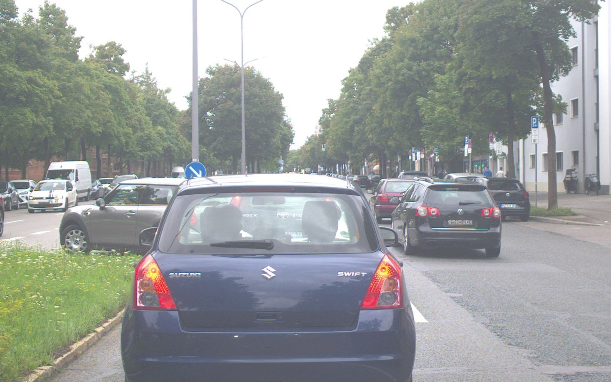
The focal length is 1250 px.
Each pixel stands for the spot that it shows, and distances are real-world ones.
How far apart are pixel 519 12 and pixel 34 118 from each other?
103 feet

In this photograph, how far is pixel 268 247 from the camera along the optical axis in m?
7.16

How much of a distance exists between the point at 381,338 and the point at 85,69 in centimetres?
7224

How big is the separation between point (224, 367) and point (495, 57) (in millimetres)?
36942

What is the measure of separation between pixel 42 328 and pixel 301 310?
11.7 ft

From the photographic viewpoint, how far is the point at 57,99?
2572 inches

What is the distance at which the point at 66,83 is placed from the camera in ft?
214

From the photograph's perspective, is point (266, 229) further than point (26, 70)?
No

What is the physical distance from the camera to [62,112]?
78925mm

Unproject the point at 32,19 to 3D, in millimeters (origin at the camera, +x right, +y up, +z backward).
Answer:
(-14307, 8939, -65362)

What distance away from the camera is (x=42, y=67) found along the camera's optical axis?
216 feet

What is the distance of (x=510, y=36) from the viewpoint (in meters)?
39.5

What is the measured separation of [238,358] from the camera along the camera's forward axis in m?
6.75

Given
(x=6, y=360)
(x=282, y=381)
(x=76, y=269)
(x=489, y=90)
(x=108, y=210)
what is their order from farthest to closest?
(x=489, y=90) → (x=108, y=210) → (x=76, y=269) → (x=6, y=360) → (x=282, y=381)

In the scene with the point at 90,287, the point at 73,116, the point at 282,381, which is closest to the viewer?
the point at 282,381

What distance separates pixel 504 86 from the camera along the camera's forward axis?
4676 centimetres

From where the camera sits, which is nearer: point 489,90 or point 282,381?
point 282,381

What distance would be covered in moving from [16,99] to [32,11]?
463cm

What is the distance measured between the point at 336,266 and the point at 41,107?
58.9m

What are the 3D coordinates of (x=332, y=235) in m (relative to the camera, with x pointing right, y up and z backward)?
(0.16, -0.25, -7.10)

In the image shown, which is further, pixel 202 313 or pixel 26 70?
pixel 26 70

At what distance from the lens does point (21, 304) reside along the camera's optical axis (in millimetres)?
11174

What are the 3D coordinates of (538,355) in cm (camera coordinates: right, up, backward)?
(195, -137, -1040)
